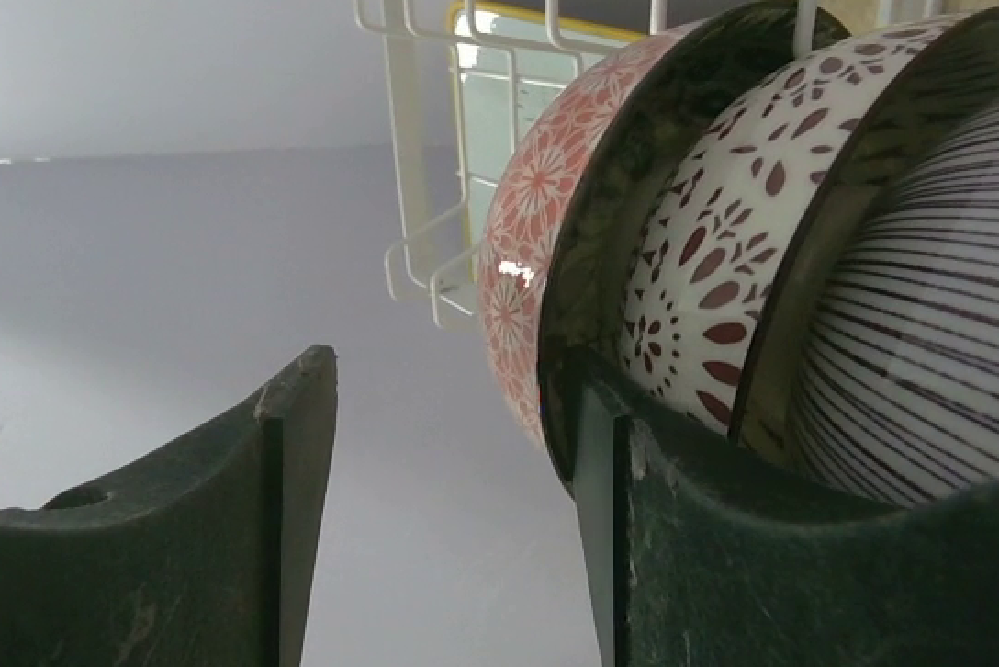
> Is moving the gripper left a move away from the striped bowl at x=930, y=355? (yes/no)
yes
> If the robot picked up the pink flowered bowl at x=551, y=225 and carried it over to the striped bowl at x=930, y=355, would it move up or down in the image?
down
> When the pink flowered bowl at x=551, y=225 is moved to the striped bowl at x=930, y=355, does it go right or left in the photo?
right
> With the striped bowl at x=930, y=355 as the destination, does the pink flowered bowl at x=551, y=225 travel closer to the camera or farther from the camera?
closer
